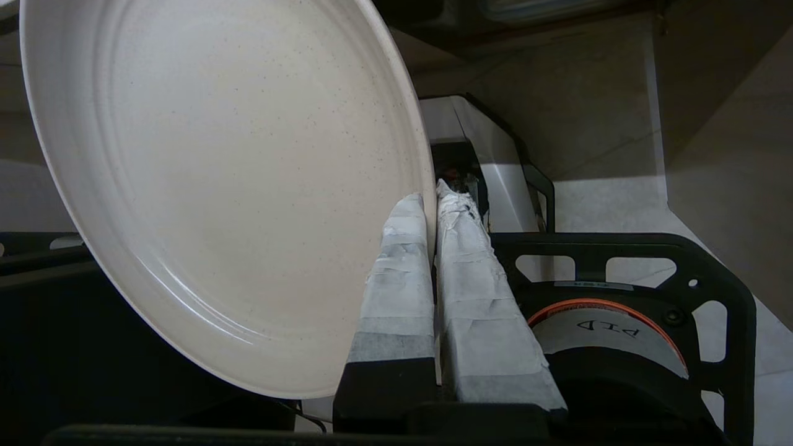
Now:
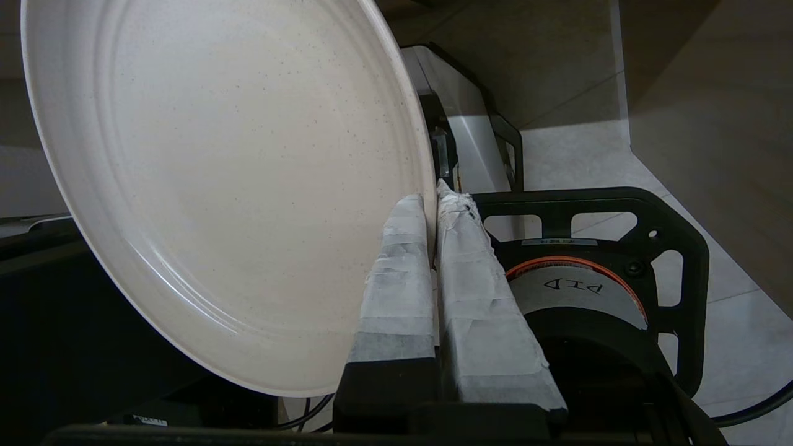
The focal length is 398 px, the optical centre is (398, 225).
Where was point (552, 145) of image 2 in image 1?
[585, 198]
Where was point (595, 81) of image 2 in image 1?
[630, 137]
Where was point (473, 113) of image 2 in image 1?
[506, 162]
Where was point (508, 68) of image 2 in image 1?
[543, 121]
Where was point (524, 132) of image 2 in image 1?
[557, 184]
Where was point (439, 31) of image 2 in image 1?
[476, 84]
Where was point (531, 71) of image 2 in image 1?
[566, 125]
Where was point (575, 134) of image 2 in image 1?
[609, 188]
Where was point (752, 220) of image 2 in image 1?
out of view
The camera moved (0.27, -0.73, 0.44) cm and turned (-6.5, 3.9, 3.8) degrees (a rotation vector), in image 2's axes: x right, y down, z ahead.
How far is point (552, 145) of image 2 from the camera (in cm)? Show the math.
In image 1: (585, 198)
Lens distortion: small
Without the rotation = (585, 198) rotated by (6.5, -3.9, -3.8) degrees = (552, 142)
Disparity in y = 142 - 145 = -3 px, too small to triangulate
Estimated depth ≈ 104.2 cm
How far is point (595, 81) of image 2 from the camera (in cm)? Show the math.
In image 1: (630, 137)
Lens distortion: small
Without the rotation = (630, 137) rotated by (6.5, -3.9, -3.8) degrees = (594, 78)
Disparity in y = 78 - 81 = -3 px, too small to triangulate
Estimated depth ≈ 95.5 cm
